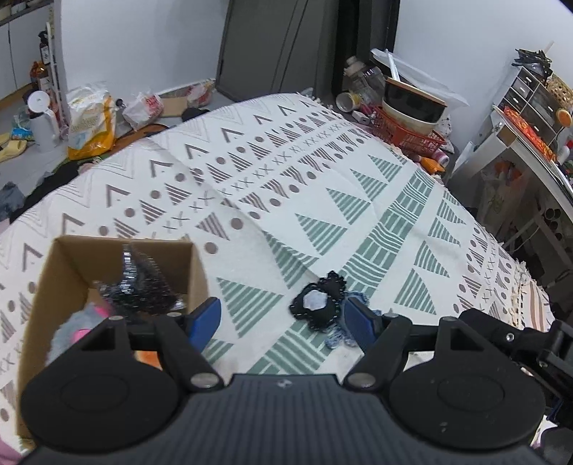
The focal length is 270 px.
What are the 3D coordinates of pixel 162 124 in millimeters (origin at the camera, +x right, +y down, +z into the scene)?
(-608, -536, 1142)

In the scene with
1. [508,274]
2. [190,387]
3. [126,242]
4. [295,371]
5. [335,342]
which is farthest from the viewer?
[508,274]

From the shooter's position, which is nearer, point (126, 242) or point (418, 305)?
point (126, 242)

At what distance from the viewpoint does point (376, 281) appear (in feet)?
1.102

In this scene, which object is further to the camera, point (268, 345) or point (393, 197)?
point (393, 197)

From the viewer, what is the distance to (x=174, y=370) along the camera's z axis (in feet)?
0.208

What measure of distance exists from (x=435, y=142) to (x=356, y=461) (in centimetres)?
71.6

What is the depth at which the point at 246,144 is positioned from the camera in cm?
45.7

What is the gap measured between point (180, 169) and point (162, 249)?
205 millimetres

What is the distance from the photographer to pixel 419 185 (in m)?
0.513

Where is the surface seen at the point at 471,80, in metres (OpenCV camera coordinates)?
(0.643, -0.533, 0.650)

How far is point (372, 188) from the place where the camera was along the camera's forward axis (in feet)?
1.514

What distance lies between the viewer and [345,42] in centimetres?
60.1

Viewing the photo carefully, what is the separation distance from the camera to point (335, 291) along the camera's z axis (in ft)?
0.938

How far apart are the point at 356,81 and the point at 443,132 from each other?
385 millimetres

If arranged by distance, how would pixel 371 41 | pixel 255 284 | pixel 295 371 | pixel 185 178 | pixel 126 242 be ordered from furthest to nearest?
pixel 371 41 → pixel 185 178 → pixel 255 284 → pixel 295 371 → pixel 126 242

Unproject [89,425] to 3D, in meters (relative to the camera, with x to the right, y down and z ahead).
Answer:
(-0.042, 0.041, 0.034)

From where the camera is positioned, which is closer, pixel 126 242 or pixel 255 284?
pixel 126 242

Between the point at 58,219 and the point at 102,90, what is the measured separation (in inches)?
35.57

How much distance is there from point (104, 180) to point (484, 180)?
3.414 ft

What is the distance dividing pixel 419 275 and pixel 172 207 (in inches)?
14.38

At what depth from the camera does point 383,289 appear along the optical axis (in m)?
0.328

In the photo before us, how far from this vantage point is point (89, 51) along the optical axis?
70.4 centimetres
